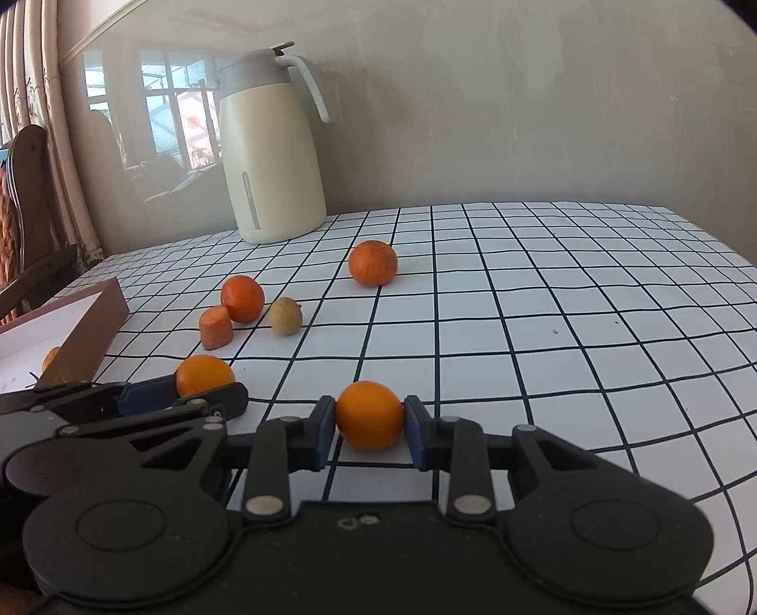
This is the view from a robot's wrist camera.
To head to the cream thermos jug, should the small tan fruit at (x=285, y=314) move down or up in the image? up
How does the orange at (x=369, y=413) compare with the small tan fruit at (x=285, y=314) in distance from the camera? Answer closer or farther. closer
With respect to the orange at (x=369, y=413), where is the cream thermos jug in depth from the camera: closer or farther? farther
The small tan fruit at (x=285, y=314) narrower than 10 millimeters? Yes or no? no
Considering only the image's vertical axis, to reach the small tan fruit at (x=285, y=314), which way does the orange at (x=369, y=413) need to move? up
